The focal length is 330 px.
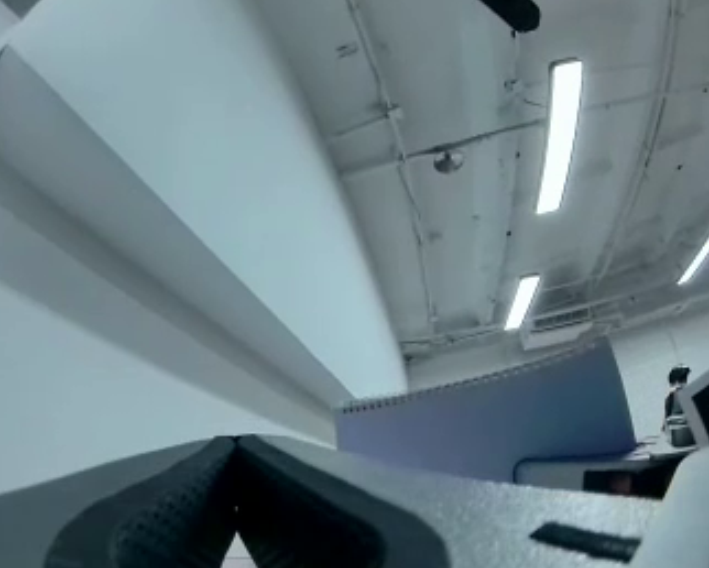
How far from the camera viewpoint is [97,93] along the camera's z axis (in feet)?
0.903

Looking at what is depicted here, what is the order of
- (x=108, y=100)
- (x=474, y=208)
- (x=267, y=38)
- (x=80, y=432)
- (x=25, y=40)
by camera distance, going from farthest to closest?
(x=474, y=208) > (x=267, y=38) > (x=80, y=432) > (x=108, y=100) > (x=25, y=40)

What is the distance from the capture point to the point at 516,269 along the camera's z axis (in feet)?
14.050

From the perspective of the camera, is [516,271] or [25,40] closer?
[25,40]

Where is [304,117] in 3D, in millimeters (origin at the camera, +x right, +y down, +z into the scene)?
(-217, -878, 1653)

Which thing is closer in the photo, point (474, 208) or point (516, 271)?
point (474, 208)

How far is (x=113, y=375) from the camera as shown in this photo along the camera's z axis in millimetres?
400

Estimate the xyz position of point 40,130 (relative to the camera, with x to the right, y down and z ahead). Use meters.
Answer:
(-0.341, -0.184, 0.243)

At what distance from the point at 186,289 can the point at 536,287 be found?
12.536 feet

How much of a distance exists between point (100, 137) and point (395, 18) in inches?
82.85

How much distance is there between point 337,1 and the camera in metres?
1.440

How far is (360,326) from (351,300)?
0.566ft

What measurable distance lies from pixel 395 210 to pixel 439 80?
1.046m

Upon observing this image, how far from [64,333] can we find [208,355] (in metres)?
0.359

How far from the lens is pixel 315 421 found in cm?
132.0

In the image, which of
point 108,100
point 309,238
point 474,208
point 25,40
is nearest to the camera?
point 25,40

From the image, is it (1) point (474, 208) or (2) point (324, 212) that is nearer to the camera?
(2) point (324, 212)

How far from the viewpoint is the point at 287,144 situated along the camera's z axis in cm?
113.7

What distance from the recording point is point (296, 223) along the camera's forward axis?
99.3cm

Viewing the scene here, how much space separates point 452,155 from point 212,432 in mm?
2173

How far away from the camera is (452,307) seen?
15.173 feet

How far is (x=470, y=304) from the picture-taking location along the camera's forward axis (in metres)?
4.613

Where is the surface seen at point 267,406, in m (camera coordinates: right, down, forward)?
(-0.235, 0.359, 0.917)
